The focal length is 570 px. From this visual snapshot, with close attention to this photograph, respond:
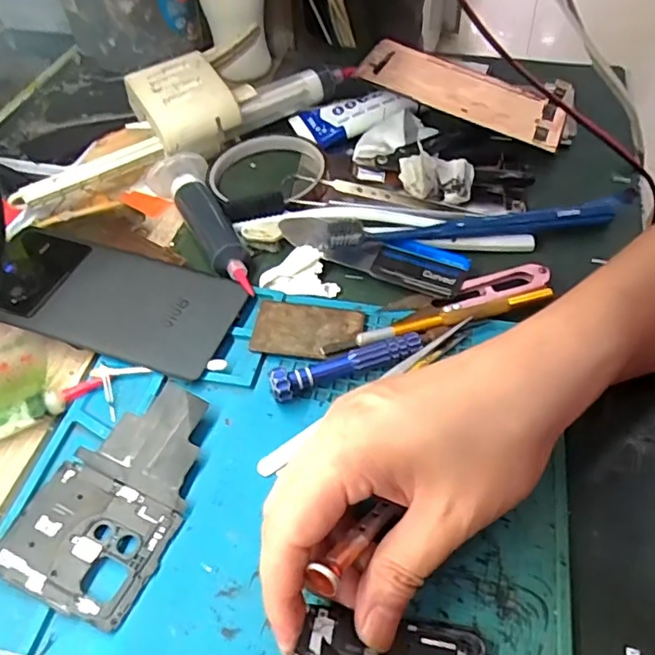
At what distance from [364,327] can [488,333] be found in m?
0.070

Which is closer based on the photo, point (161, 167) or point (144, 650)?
point (144, 650)

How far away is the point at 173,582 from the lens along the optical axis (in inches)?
9.48

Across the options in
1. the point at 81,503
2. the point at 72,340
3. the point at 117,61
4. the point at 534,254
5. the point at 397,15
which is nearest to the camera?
the point at 81,503

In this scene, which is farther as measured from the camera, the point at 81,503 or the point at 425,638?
the point at 81,503

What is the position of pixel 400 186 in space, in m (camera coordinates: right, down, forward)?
(0.052, -0.101, 0.405)

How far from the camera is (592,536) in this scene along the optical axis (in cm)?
24.1

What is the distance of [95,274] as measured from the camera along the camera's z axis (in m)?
0.349

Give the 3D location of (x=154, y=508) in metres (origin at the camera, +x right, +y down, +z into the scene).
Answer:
(-0.078, 0.082, 0.258)

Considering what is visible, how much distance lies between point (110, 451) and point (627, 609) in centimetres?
23.6

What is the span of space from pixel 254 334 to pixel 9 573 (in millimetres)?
155

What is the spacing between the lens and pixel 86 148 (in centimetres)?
43.9

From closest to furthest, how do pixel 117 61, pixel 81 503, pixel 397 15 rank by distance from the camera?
pixel 81 503, pixel 117 61, pixel 397 15

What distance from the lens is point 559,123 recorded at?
418 millimetres

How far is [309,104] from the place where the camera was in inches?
17.75

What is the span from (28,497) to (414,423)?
7.36 inches

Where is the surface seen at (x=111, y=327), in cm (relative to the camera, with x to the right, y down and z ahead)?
(-12.0, 0.0, 32.0)

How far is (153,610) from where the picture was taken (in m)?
0.234

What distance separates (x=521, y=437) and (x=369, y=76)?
0.328 metres

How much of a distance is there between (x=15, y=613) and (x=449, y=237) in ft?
0.954

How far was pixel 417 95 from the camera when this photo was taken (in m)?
0.421

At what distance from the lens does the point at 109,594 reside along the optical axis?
0.775 ft

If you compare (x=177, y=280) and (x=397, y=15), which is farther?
(x=397, y=15)
